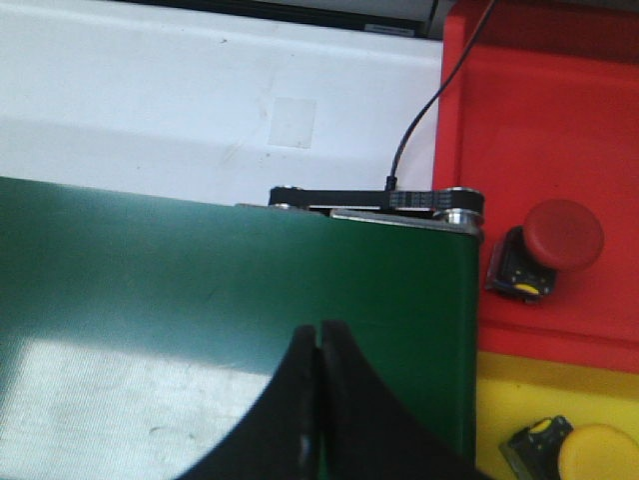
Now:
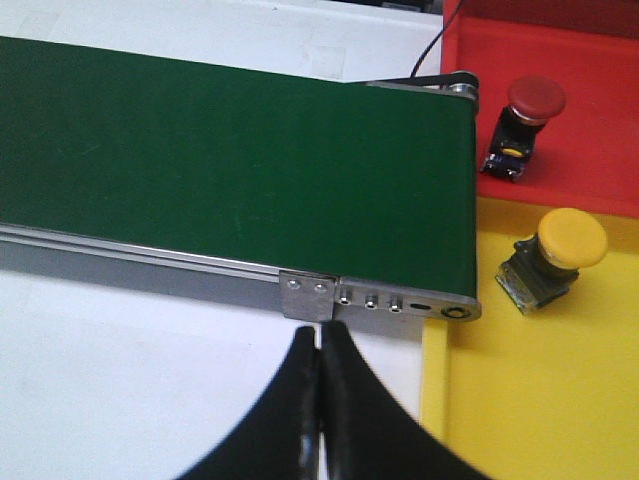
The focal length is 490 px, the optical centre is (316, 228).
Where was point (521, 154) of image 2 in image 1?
[538, 292]
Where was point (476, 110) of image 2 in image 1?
[480, 246]
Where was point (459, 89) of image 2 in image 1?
[458, 219]
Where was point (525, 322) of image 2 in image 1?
out of view
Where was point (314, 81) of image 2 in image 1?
[261, 215]
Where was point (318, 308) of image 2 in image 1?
out of view
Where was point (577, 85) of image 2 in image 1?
[611, 148]
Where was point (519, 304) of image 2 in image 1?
out of view
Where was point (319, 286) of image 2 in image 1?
out of view
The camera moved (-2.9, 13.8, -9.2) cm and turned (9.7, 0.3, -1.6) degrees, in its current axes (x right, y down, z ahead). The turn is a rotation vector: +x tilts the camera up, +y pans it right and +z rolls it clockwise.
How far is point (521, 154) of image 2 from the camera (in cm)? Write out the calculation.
Same point in image 1: (538, 292)
Lens distortion: small
Corrected for the turn = (538, 292) rotated by (-9.7, -0.3, 1.6) degrees = (540, 385)
Disparity in y = 385 - 154 = 231 px
Pixels from centre = 385 - 228 = 157 px
Depth = (focal length * move down - pixels from centre * move ahead) / disparity = (490 * 13.8 - 157 * (-9.2)) / 231 = (6762 - (-1444.4)) / 231 = 8206.4 / 231 = 35.5 cm
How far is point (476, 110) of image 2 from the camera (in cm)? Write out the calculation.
Same point in image 1: (480, 246)
Lens distortion: small
Corrected for the turn = (480, 246) rotated by (-9.7, -0.3, 1.6) degrees = (479, 335)
Disparity in y = 335 - 110 = 225 px
Pixels from centre = 335 - 228 = 107 px
Depth = (focal length * move down - pixels from centre * move ahead) / disparity = (490 * 13.8 - 107 * (-9.2)) / 225 = (6762 - (-984.4)) / 225 = 7746.4 / 225 = 34.4 cm
